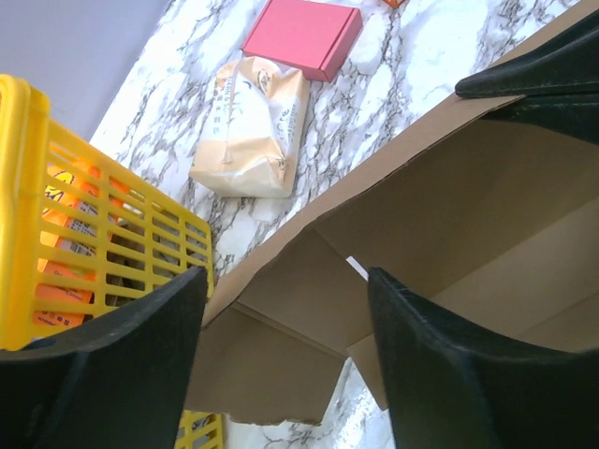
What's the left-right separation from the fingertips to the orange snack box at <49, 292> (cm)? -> left: 14.6
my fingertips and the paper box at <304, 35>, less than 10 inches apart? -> No
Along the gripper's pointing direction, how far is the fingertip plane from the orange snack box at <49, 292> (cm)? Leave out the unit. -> 3.0
